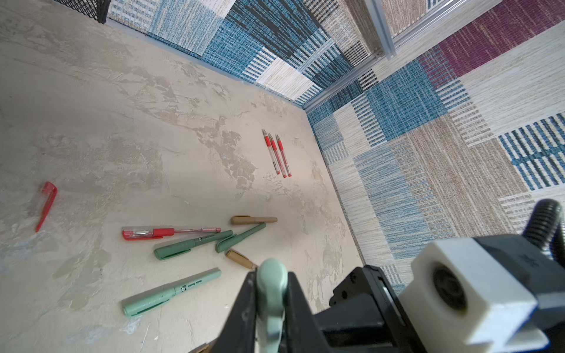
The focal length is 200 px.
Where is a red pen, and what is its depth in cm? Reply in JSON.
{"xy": [279, 141], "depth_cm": 64.2}
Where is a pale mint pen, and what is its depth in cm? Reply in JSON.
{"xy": [138, 304], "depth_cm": 24.3}
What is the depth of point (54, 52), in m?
0.286
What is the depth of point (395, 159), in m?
0.748
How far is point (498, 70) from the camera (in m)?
0.581
